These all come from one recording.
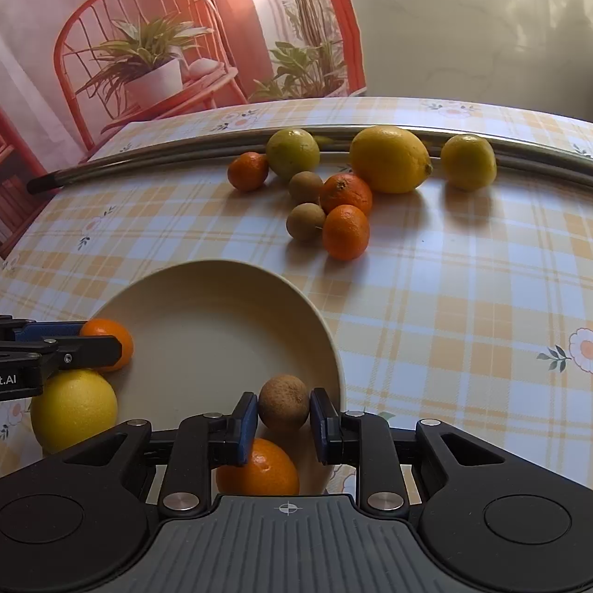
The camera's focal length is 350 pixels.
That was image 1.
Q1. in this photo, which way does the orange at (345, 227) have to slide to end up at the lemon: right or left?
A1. Left.

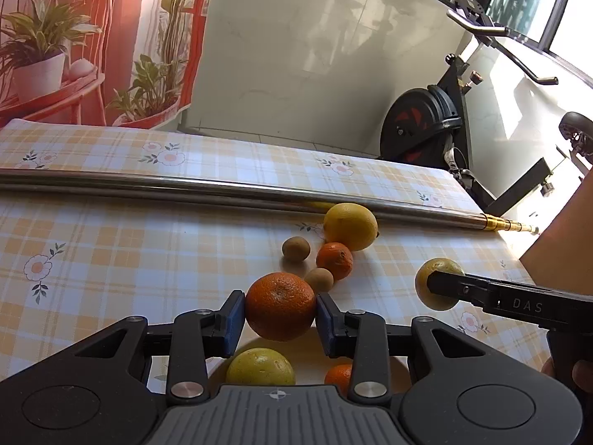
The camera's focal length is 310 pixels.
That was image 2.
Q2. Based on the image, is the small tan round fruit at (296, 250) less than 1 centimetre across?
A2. No.

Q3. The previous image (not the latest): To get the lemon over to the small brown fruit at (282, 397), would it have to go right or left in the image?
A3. Right.

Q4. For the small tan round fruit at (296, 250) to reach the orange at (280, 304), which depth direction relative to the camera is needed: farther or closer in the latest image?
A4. Closer.

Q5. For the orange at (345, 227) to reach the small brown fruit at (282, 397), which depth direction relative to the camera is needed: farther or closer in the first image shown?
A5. Closer.

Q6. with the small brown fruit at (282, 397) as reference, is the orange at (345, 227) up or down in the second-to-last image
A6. Up.

